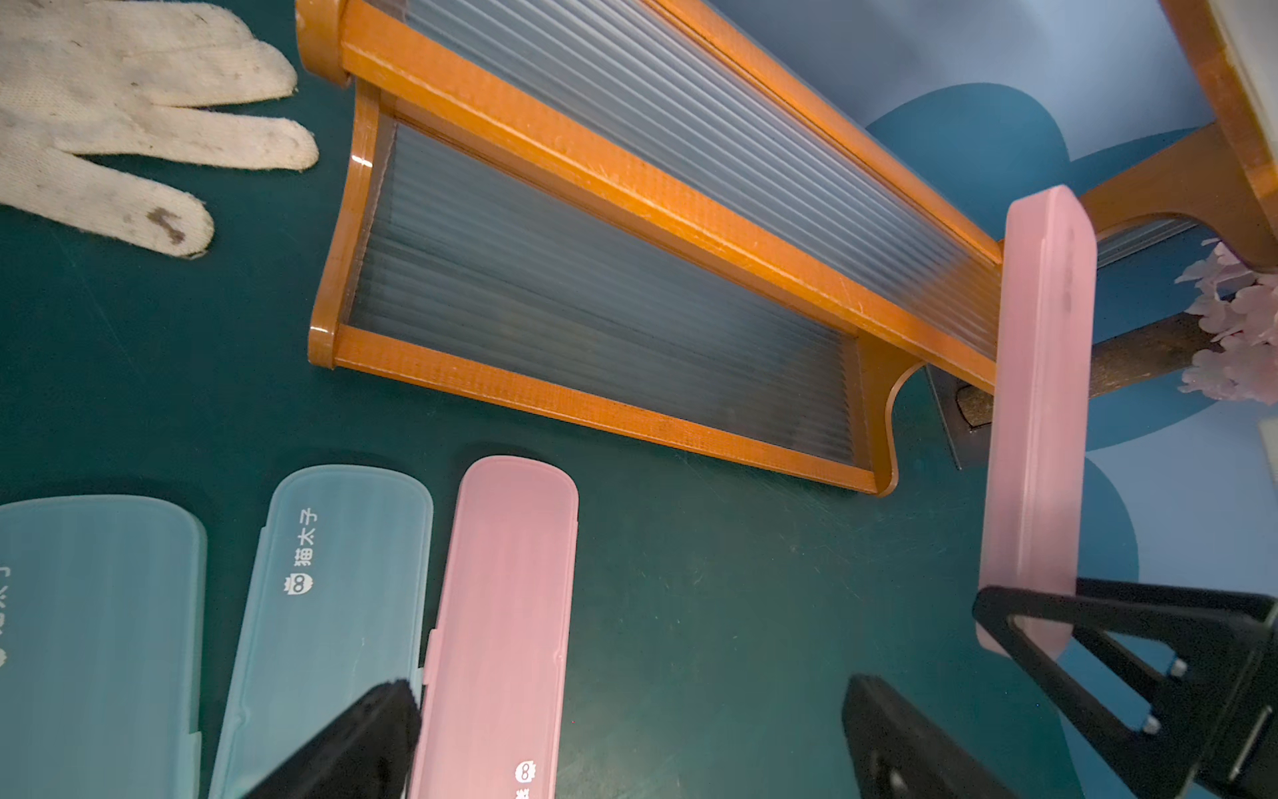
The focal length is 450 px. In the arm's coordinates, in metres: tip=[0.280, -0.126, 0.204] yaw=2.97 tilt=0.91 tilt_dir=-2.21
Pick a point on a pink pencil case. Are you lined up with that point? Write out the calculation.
Pink pencil case: at (1036, 416)
Spot straight below the gripper: (465, 624)
Error right in the image: about 0.205 m
Error up in the image: about 0.087 m
Image right, in the arm's axes = (cos(yaw), sin(yaw)) = (cos(2.97), sin(2.97)) = (-0.985, 0.171)
Image up, in the arm's axes = (-sin(yaw), cos(yaw)) = (-0.171, -0.985)
Move = error right * image right + error up * image up = 0.205 * (-0.985, 0.171) + 0.087 * (-0.171, -0.985) = (-0.217, -0.051) m
Target = tip + move = (0.280, -0.126) + (-0.217, -0.051) = (0.063, -0.177) m
Length of the move = sqrt((-0.217)^2 + (-0.051)^2) = 0.223 m
Lined up (within 0.02 m)? 0.223 >= 0.02, so no
